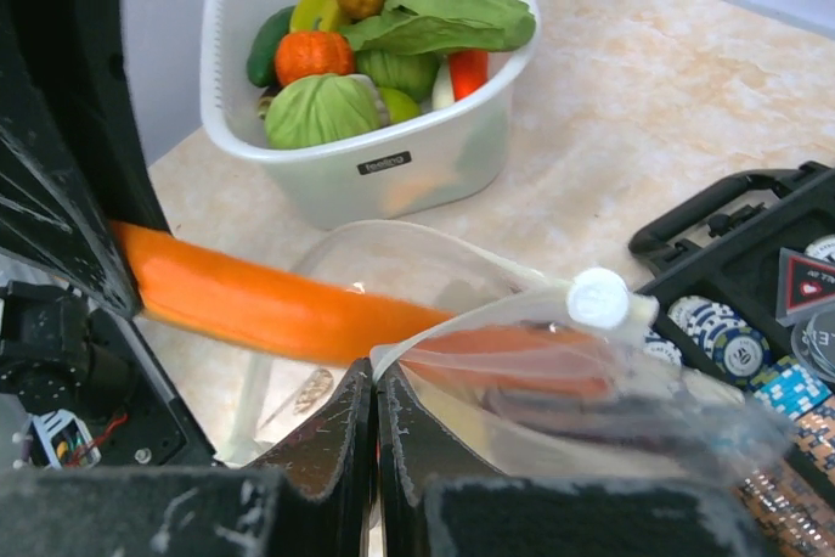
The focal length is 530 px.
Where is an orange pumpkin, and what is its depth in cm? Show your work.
Position in the image: (312, 54)
Edges: (275, 61), (349, 48)
Apparent span = √((349 - 275)² + (61 - 48)²) = 75 px
Physical span ≈ 7.2 cm
Distance = focal length · physical span / apparent span = 530 · 7.2 / 75 = 50.9 cm
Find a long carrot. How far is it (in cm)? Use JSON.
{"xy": [478, 66], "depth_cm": 48.5}
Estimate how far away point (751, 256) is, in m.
0.391
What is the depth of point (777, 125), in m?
0.484
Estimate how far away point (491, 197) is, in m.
0.520
